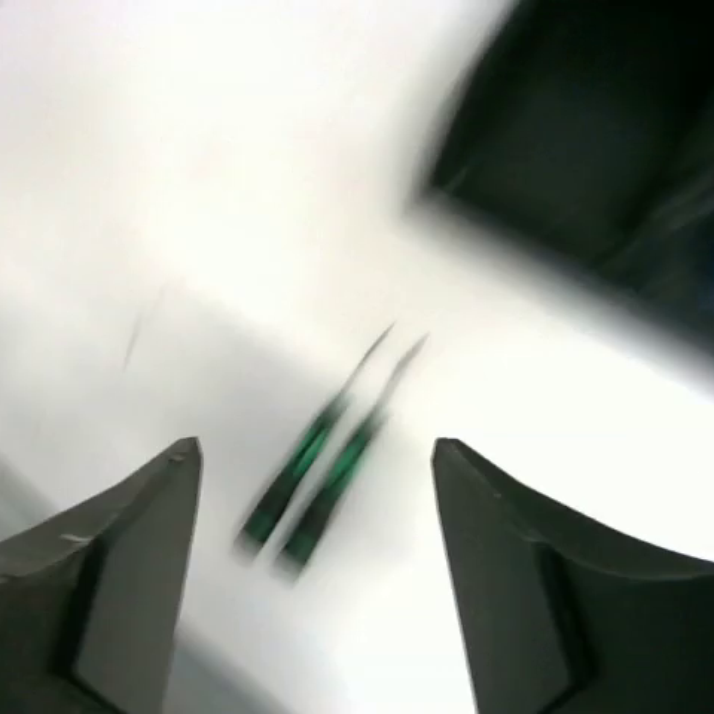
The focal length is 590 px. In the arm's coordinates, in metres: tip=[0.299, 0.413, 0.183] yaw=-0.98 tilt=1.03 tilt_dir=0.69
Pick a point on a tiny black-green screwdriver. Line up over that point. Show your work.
Tiny black-green screwdriver: pixel (305, 536)
Spot straight below the gripper: (376, 459)
Gap right in the image ≈ -0.041 m
Gap up in the image ≈ -0.043 m
Image right, in the arm's axes = (cos(yaw), sin(yaw)) = (cos(-0.98), sin(-0.98)) = (0.557, -0.830)
Image up, in the arm's axes = (-sin(yaw), cos(yaw)) = (0.830, 0.557)
Move = gap right × image right + gap up × image up = -0.041 × (0.557, -0.830) + (-0.043) × (0.830, 0.557) = (-0.059, 0.010) m
New position = tip + move = (0.299, 0.413) + (-0.059, 0.010) = (0.240, 0.423) m
Distance to move = √((-0.059)² + 0.010²) = 0.060 m
Lined up before the move (within 0.02 m)? 0.060 ≥ 0.02, so no
